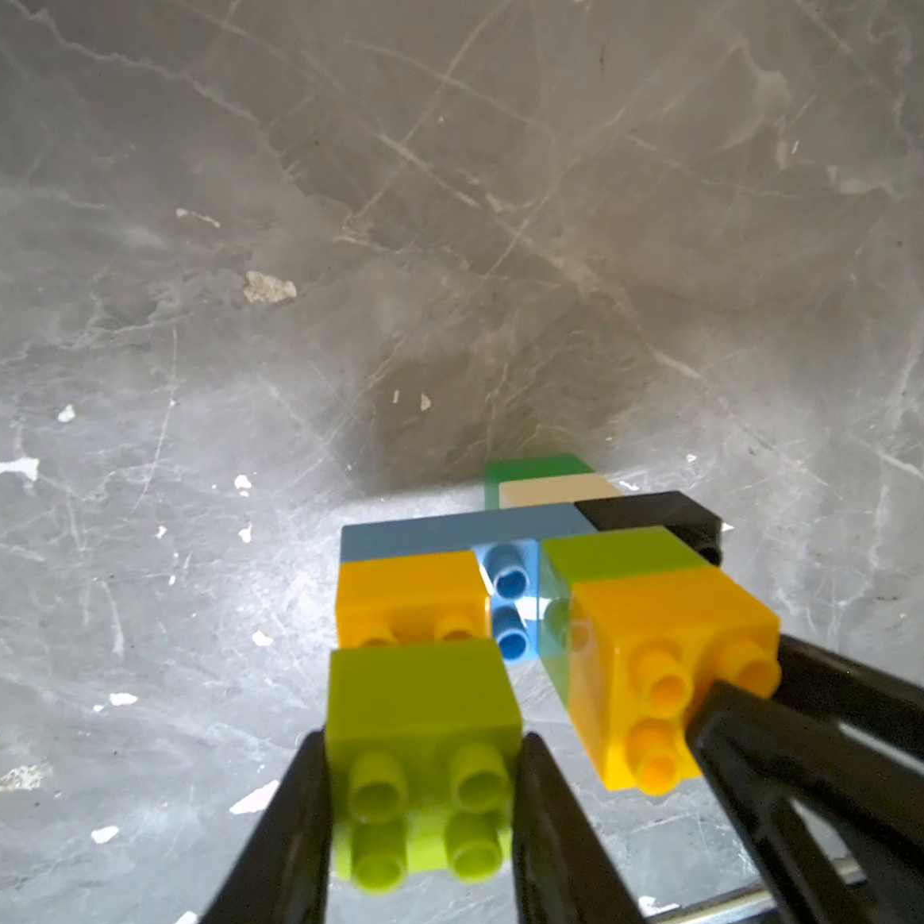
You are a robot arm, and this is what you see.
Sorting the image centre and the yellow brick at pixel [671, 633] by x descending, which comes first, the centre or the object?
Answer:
The object
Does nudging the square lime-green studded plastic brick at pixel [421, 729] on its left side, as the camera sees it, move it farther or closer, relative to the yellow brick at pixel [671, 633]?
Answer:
Closer
